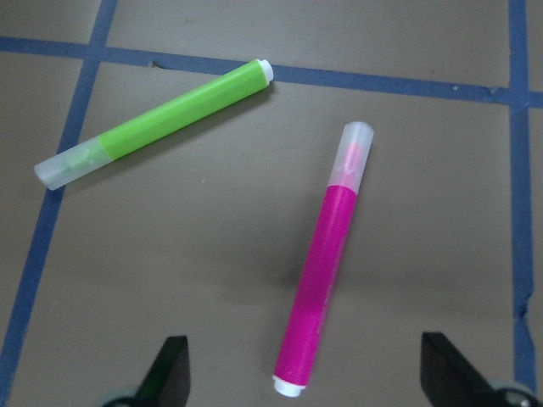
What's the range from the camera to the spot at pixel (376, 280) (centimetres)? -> ~19.2 centimetres.
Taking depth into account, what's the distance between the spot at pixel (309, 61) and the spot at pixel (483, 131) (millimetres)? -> ~101 millimetres.
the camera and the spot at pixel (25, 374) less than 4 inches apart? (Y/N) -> N.
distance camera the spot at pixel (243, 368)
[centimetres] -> ~18.5 centimetres.
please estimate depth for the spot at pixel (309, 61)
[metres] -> ~0.225 metres.
